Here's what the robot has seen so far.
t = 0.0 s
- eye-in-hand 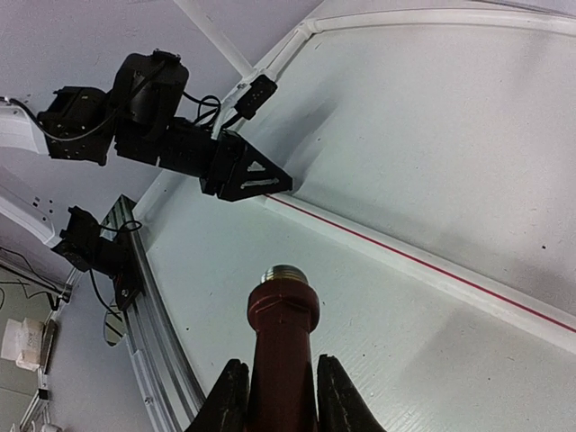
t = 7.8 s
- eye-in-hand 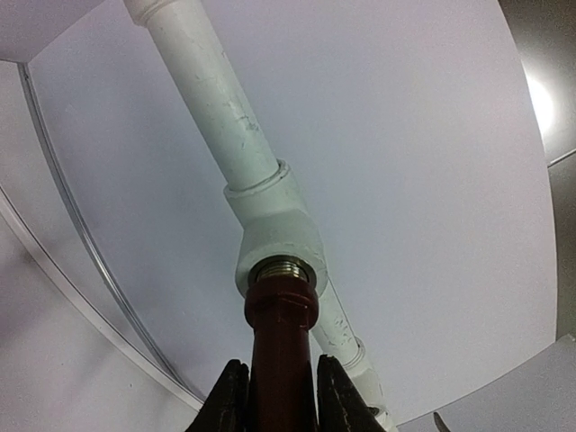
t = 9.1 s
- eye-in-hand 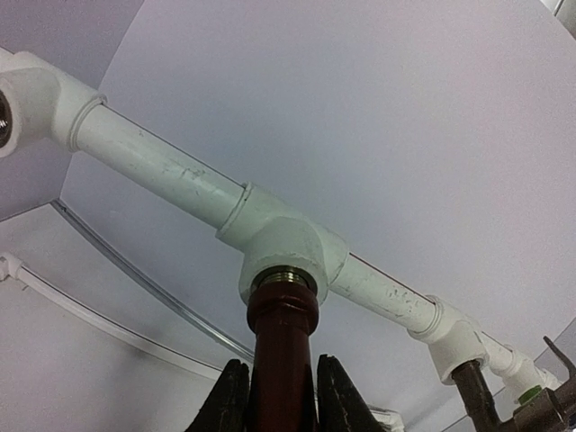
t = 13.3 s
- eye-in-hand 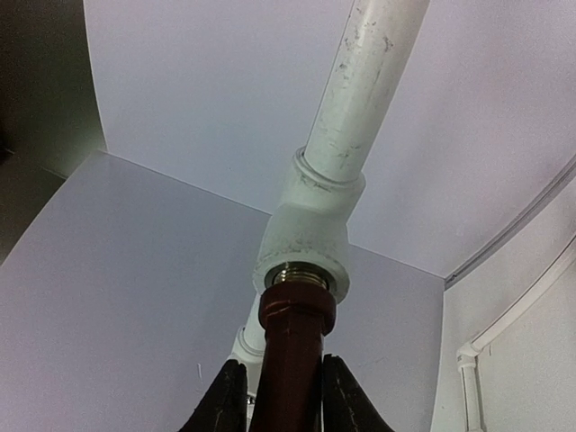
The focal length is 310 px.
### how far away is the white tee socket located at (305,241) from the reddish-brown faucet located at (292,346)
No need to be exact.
About 37 mm

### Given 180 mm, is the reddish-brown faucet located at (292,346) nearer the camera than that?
Yep

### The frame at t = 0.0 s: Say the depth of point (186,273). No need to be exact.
About 446 mm

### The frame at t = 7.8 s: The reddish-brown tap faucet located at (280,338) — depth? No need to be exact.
About 92 mm

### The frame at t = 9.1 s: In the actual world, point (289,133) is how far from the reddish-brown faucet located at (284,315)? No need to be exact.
About 431 mm

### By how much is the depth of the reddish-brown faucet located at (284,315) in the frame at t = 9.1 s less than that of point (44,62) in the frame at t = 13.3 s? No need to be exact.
566 mm

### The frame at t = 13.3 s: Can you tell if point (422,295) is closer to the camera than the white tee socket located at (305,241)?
Nope

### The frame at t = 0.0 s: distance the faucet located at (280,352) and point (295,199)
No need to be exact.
About 304 mm

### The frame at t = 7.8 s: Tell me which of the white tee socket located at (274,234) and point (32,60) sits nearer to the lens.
The white tee socket located at (274,234)

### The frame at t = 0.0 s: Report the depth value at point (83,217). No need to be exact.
About 454 mm

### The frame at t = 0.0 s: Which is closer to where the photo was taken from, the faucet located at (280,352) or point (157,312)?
The faucet located at (280,352)

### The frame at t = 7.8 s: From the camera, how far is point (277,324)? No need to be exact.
About 97 mm

